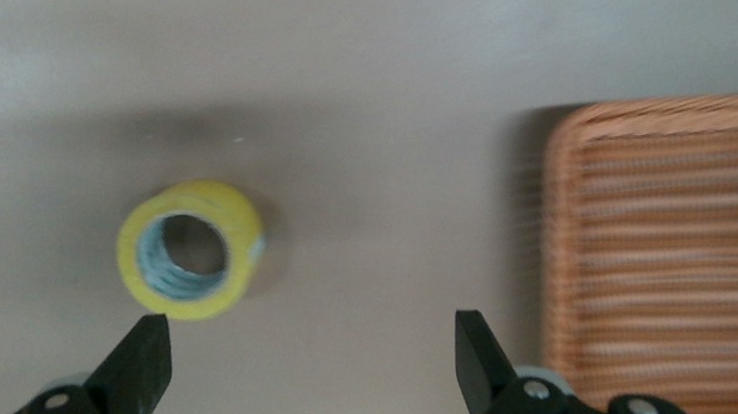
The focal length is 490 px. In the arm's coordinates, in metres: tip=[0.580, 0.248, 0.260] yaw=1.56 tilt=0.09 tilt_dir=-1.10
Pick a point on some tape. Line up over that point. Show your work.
Tape: pixel (168, 289)
Spot straight below the gripper: (352, 170)
Gap right in the picture ≈ -0.139 m
Gap up in the picture ≈ -0.083 m
Picture right, in the arm's axes = (cos(yaw), sin(yaw)) = (cos(1.56), sin(1.56)) = (0.011, 1.000)
Picture up, in the arm's axes = (-sin(yaw), cos(yaw)) = (-1.000, 0.011)
Move = gap right × picture right + gap up × picture up = -0.139 × (0.011, 1.000) + (-0.083) × (-1.000, 0.011) = (0.081, -0.140) m
Goal = tip + move = (0.580, 0.248) + (0.081, -0.140) = (0.661, 0.108) m
Distance to move = √(0.081² + (-0.140)²) = 0.162 m
Lined up before moving (within 0.02 m)? 0.162 ≥ 0.02, so no
